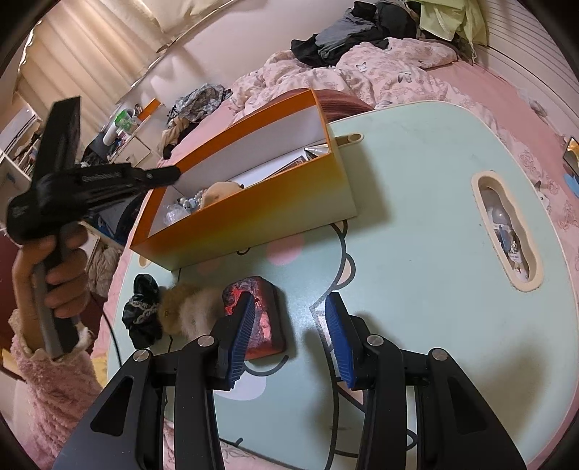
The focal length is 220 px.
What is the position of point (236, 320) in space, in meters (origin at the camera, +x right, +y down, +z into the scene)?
(-0.023, 0.035, 0.093)

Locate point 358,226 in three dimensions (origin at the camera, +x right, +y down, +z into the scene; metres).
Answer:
(0.053, -0.012, 0.161)

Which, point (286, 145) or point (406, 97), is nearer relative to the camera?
point (286, 145)

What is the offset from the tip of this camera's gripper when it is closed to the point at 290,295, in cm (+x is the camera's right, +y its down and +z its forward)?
(0.1, 0.4, 3.3)

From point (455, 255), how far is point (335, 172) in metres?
0.09

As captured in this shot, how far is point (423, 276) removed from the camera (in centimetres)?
11.7

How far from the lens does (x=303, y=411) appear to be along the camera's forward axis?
112 millimetres

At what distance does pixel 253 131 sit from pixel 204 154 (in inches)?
2.64

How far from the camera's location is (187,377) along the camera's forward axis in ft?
0.19

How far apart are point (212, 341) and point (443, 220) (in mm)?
153

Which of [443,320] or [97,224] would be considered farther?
[97,224]

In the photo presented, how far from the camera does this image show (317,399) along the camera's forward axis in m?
0.11

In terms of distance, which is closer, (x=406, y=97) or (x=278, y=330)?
(x=278, y=330)

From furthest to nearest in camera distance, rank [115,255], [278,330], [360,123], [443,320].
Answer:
1. [115,255]
2. [360,123]
3. [278,330]
4. [443,320]

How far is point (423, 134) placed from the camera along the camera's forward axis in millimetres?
164

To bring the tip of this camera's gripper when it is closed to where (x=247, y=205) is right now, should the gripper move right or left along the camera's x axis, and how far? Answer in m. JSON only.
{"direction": "left", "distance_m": 0.029}

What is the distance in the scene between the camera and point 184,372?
0.06m

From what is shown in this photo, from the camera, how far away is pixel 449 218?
12.2cm

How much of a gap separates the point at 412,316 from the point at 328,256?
75mm

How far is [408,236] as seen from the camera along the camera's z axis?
0.14 meters

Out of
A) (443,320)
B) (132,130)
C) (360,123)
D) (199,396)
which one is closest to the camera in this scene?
(199,396)

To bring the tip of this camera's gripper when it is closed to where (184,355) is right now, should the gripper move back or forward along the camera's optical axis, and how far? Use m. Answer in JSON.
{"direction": "back", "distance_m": 0.063}

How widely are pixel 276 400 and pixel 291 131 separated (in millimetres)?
244

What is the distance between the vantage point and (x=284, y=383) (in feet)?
0.42

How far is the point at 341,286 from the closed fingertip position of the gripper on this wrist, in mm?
39

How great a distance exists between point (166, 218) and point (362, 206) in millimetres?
229

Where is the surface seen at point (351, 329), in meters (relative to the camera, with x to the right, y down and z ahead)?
(0.025, 0.035, 0.081)
